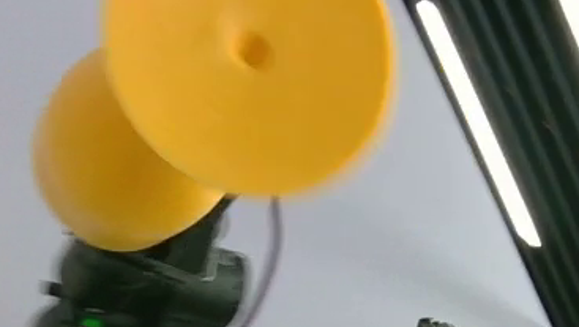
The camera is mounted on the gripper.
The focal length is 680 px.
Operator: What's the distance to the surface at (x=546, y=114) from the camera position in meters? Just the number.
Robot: 2.663
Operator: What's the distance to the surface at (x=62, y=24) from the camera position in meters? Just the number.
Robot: 0.801
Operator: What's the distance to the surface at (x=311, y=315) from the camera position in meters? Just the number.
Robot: 0.840
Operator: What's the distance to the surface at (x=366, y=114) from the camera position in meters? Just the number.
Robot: 0.178
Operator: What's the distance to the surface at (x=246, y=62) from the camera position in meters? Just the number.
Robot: 0.177
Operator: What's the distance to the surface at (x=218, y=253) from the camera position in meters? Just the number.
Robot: 0.470
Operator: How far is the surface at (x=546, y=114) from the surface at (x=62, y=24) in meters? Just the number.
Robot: 2.235
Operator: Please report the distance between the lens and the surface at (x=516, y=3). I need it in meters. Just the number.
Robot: 2.533
